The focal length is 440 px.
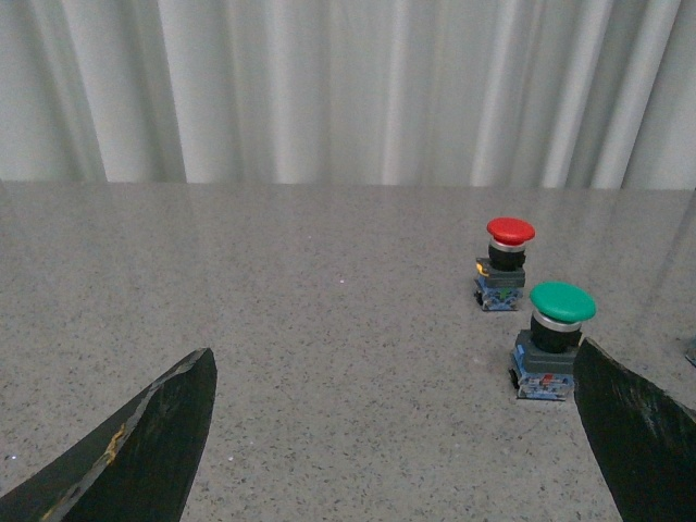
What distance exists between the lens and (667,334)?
358 millimetres

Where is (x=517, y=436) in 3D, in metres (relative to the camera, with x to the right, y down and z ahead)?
(0.105, 0.105, 0.268)

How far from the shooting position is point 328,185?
0.674 metres

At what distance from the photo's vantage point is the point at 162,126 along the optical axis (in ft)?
2.188

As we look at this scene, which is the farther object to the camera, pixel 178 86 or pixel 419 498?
pixel 178 86

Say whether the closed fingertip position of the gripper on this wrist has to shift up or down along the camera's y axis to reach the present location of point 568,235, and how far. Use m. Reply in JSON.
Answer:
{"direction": "up", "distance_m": 0.060}

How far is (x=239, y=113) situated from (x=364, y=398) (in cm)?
51.1

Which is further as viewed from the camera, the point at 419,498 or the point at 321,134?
the point at 321,134

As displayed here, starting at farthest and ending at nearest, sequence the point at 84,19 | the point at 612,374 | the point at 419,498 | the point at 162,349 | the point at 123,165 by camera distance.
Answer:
1. the point at 123,165
2. the point at 84,19
3. the point at 162,349
4. the point at 419,498
5. the point at 612,374

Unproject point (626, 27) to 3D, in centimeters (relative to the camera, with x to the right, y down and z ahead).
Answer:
(38.2, -32.8, 58.8)

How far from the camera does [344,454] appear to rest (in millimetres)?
255

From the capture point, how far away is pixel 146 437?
0.231 feet

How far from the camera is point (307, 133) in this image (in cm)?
64.6

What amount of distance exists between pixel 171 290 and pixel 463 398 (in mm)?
276

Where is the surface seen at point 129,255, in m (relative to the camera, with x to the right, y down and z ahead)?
(-0.234, -0.013, 0.464)

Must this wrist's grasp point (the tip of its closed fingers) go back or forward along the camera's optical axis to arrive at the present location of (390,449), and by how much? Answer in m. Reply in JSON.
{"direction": "forward", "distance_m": 0.157}

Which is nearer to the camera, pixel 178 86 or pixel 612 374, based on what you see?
pixel 612 374

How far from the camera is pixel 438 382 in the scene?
307 mm

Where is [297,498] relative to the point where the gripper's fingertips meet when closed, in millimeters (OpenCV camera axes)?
(-36, 102, 129)

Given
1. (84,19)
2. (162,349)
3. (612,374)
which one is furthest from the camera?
(84,19)

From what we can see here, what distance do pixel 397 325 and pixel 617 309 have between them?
0.668ft

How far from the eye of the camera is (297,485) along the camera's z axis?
237 mm

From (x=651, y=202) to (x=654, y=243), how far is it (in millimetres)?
160

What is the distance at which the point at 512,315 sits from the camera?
14.89 inches

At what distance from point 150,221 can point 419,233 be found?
1.094 feet

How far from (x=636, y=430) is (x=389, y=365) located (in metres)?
0.246

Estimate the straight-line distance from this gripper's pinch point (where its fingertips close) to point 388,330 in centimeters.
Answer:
26.0
